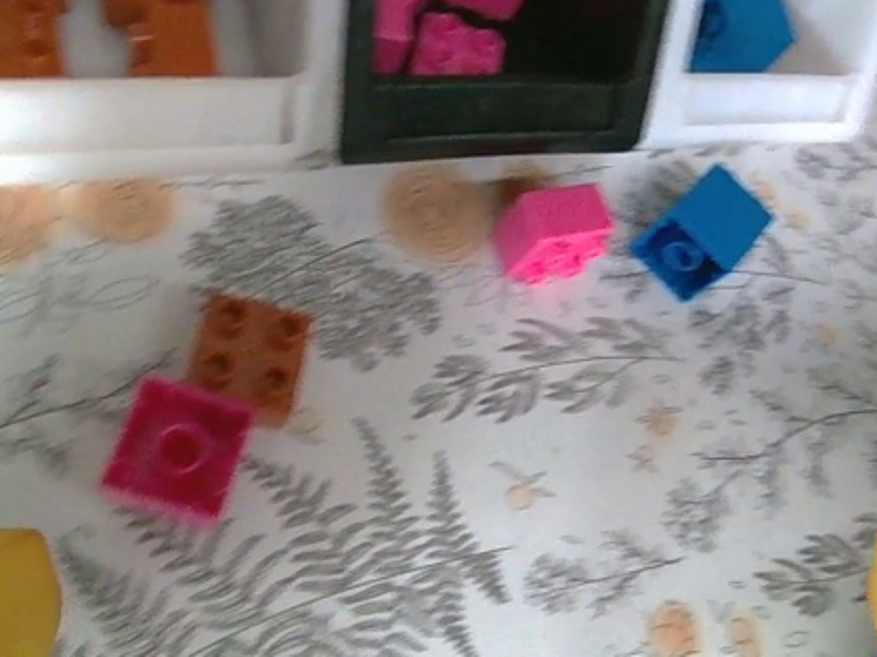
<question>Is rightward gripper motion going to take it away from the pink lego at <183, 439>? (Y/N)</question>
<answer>Y</answer>
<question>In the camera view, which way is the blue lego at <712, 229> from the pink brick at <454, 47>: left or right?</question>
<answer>right</answer>
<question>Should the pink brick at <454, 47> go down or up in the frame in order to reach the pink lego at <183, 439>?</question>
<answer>down</answer>
